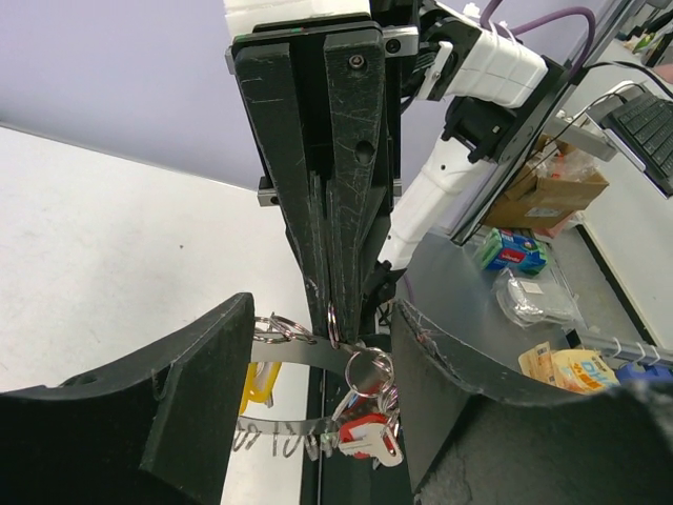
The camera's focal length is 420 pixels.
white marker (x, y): Not in this picture.
the red key range from camera (meters): 0.222
